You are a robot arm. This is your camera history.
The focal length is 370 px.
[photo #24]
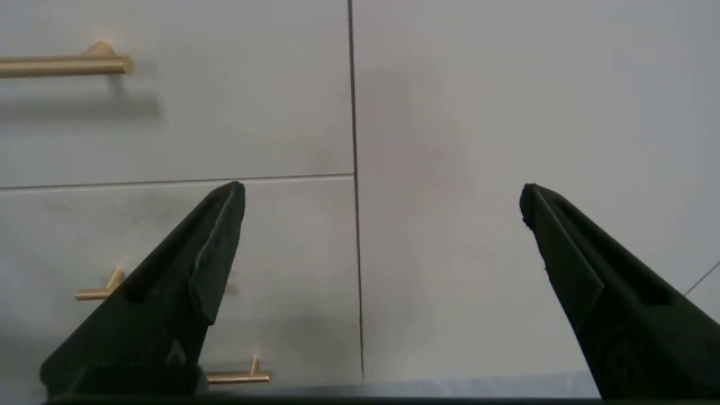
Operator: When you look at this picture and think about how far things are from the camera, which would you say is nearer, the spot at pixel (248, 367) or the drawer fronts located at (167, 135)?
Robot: the drawer fronts located at (167, 135)
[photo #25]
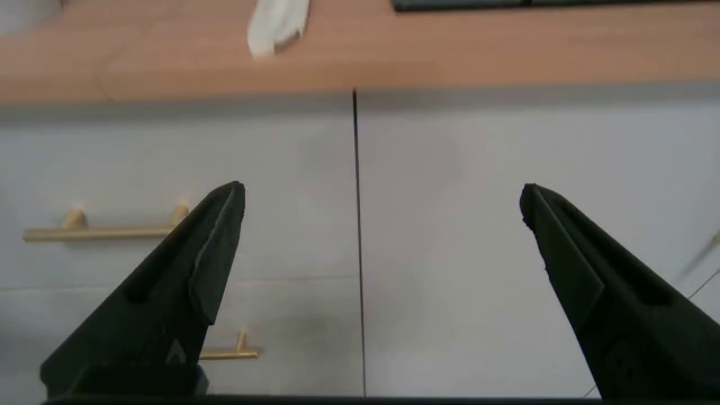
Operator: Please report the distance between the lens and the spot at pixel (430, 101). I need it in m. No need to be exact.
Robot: about 0.23 m
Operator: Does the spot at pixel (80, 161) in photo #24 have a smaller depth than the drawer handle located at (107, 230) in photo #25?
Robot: yes
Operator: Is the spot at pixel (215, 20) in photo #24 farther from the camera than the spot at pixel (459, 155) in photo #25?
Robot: no
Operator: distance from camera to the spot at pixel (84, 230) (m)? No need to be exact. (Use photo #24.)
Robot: about 0.29 m
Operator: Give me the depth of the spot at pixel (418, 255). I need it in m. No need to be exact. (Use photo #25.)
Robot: about 0.35 m
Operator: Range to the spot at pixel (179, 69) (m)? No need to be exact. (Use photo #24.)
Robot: about 0.21 m
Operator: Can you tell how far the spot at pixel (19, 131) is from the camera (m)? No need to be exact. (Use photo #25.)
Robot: about 0.23 m
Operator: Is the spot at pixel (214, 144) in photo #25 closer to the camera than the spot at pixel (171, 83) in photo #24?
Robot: no
